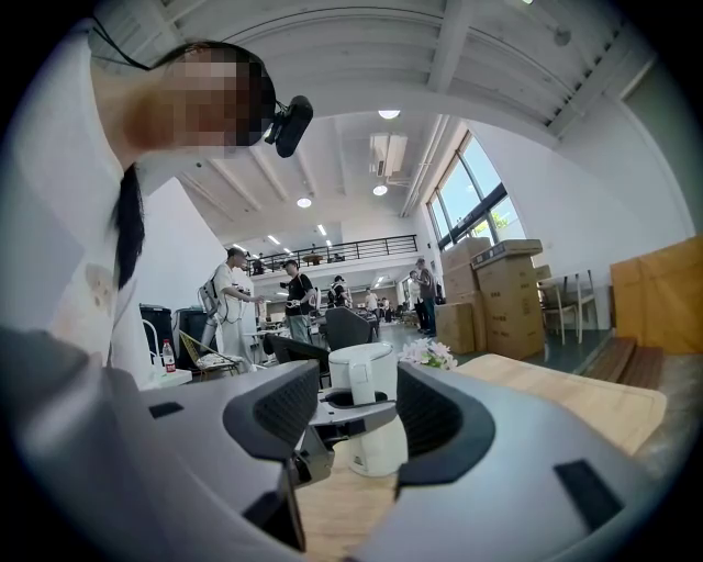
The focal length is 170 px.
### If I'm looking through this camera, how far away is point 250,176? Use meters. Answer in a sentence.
The z-distance from the camera to point 250,176 is 4.98 m.

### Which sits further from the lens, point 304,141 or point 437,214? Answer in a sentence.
Of point 437,214 and point 304,141, the more remote from the camera is point 437,214.

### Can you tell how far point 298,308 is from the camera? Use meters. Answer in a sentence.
Measured from the camera, point 298,308 is 2.29 m away.

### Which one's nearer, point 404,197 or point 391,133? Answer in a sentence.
Point 404,197 and point 391,133 differ in depth, and the closer of them is point 391,133.

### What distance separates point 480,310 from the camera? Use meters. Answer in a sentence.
The z-distance from the camera to point 480,310 is 1.82 m.

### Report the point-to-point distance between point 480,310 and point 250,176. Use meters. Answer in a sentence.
The segment joining point 480,310 and point 250,176 has a length of 7.60 m.

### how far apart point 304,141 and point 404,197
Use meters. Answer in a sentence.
Point 304,141 and point 404,197 are 4.49 m apart.

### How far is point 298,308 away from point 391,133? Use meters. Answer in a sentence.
Measured point to point, point 298,308 and point 391,133 are 5.10 m apart.

